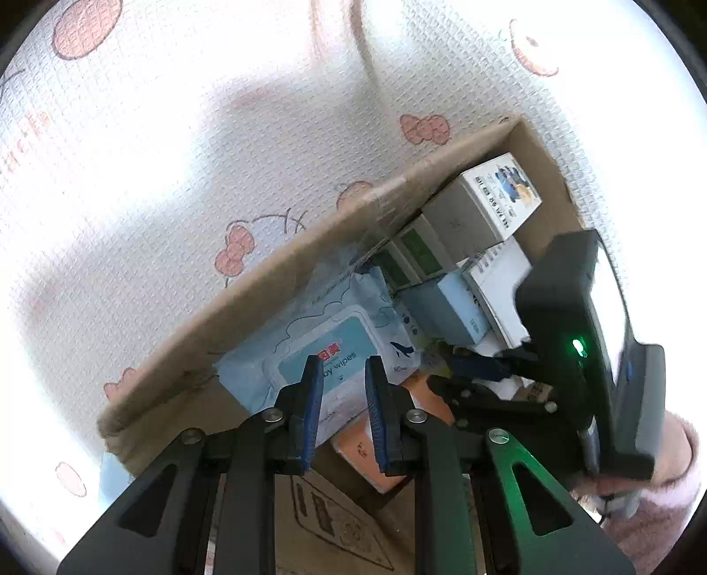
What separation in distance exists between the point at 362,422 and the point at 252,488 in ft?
0.66

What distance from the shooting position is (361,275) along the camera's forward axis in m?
0.25

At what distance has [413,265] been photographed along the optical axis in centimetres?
21.9

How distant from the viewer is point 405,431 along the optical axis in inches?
2.87

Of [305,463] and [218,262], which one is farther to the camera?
[218,262]

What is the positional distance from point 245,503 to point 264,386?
0.18 metres

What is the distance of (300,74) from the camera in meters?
0.21

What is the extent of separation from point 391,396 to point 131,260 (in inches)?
10.87

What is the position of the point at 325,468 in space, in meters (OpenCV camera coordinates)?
(-0.025, 0.172, 0.230)

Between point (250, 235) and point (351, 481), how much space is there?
27.8cm

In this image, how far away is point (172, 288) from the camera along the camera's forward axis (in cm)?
23.0

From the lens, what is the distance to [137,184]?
0.637 feet

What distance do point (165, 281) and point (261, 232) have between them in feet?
0.37

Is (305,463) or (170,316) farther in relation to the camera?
(170,316)

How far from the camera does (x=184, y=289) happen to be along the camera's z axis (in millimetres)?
235

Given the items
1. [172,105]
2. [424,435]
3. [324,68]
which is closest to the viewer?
[424,435]

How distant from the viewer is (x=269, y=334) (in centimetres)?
21.7

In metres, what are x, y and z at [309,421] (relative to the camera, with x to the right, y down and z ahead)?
(-0.013, 0.041, 0.082)

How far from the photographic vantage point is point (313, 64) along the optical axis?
0.21 meters

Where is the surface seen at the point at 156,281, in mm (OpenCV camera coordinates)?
(-195, -14, 223)

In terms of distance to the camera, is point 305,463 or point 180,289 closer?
point 305,463

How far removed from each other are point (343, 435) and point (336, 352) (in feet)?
0.26

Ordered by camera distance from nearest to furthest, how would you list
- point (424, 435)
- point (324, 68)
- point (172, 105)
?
point (424, 435) < point (172, 105) < point (324, 68)
